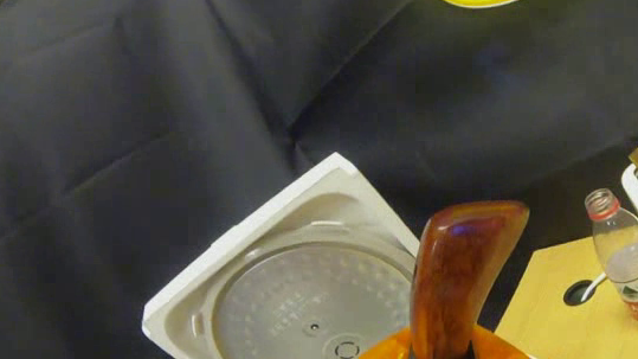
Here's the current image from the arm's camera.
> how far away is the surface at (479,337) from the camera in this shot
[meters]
roughly 0.115 meters
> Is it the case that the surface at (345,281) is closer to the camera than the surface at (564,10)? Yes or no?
yes
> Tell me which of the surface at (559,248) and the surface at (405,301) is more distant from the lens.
the surface at (559,248)
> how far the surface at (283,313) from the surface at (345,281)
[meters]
roughly 0.061 meters
